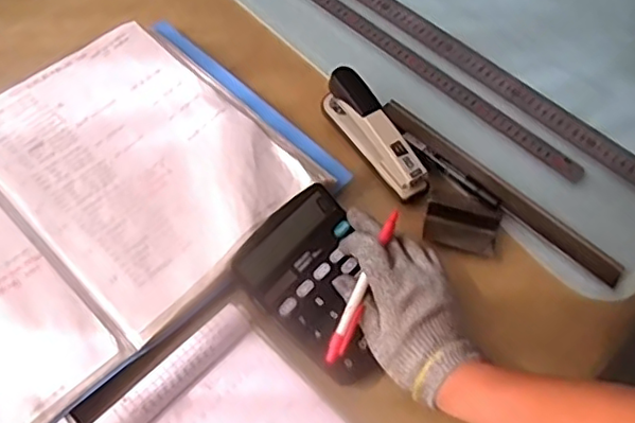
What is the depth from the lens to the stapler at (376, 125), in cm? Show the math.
Edges: (329, 76), (425, 191)
Actual size across the line of sight: about 15.3 cm
Size in pixels = sqrt((425 - 329)^2 + (191 - 76)^2) = 150 px
Focal length: about 640 px
Distance = focal length * actual size / size in pixels = 640 * 15.3 / 150 = 65.3 cm
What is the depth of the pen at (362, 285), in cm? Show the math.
Edges: (398, 212), (329, 365)
Actual size across the line of sight: about 13.6 cm
Size in pixels = sqrt((398 - 329)^2 + (365 - 212)^2) = 168 px
Distance = focal length * actual size / size in pixels = 640 * 13.6 / 168 = 51.8 cm
